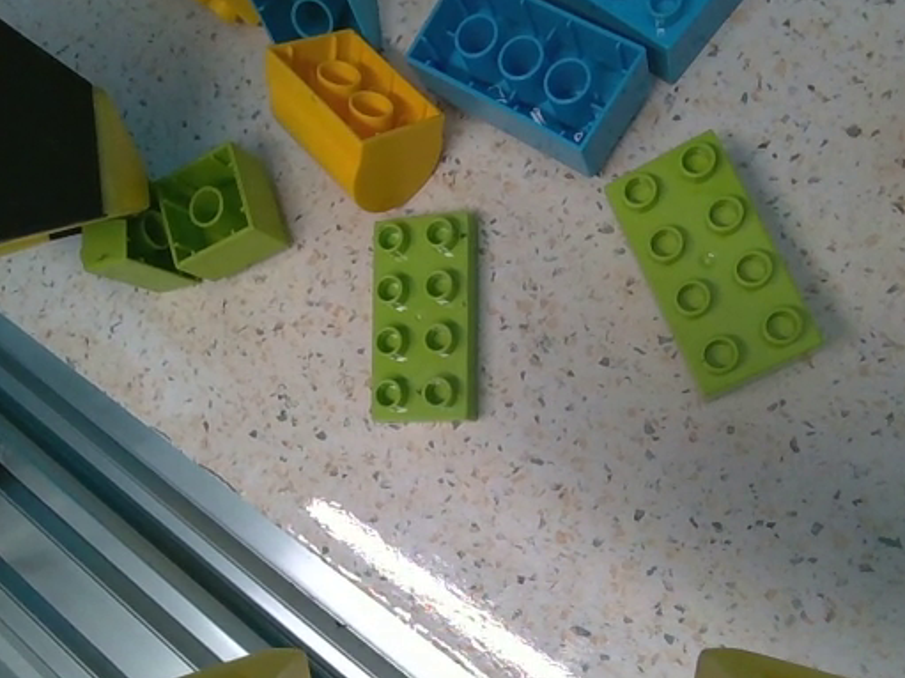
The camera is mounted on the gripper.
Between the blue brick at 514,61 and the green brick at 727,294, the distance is 9 centimeters.
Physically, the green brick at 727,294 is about 6 centimeters in length.
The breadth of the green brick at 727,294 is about 3 centimeters.
